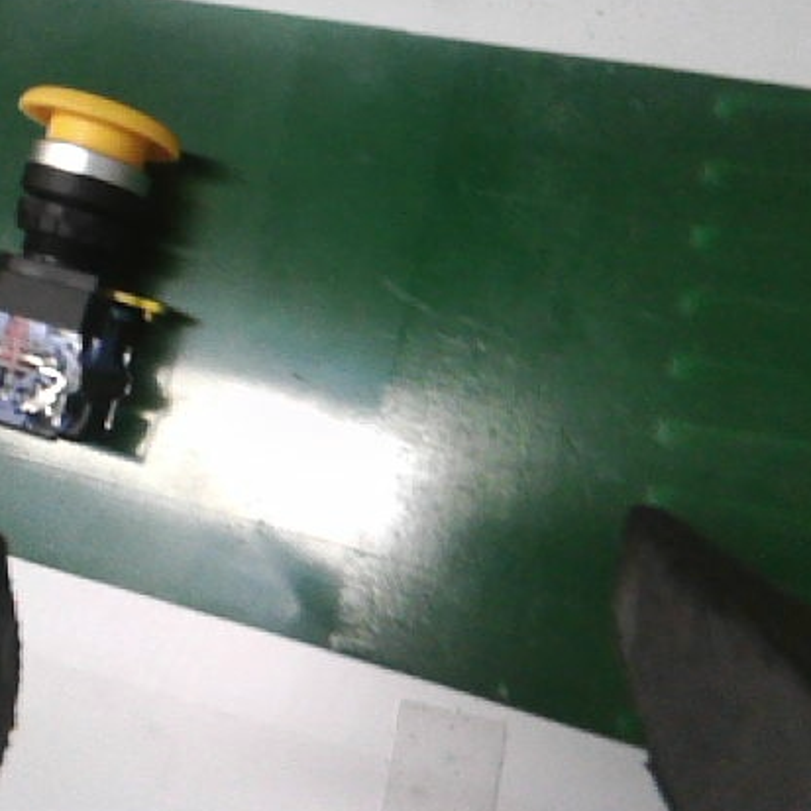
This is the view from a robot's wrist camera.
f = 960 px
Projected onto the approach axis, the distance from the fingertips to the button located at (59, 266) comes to 4.4 in.
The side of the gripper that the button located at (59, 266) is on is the left.
